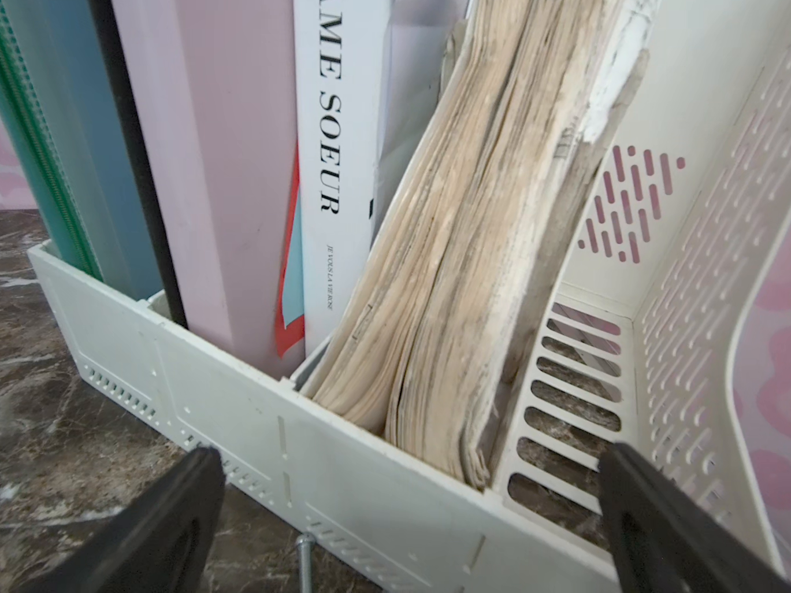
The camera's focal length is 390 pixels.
the file holder at (226,397) fingertip range: 10 cm
